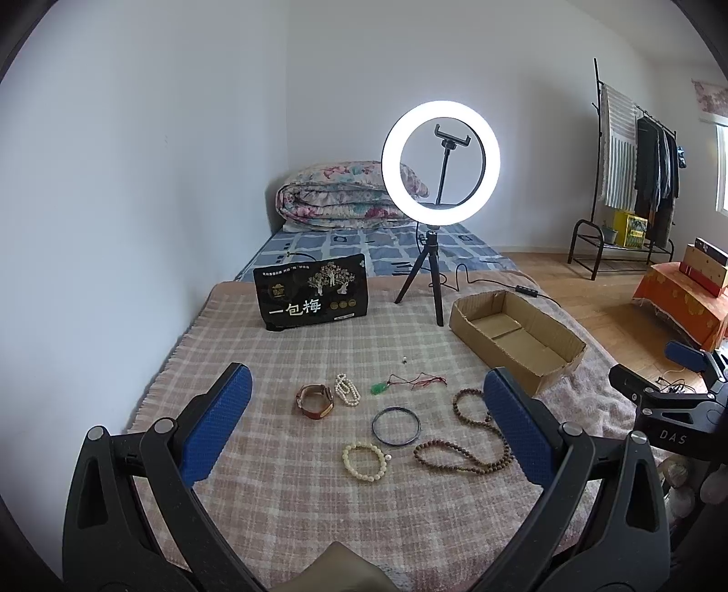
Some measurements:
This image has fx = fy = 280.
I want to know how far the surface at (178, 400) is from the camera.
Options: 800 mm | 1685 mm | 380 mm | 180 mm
380 mm
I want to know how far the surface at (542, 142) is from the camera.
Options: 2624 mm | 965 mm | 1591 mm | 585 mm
1591 mm
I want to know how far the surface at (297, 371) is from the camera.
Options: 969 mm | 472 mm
472 mm
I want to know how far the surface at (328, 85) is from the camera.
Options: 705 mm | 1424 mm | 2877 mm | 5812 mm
1424 mm
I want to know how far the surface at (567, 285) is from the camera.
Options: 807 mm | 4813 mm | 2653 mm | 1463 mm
1463 mm
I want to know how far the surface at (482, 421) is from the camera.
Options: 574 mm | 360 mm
360 mm
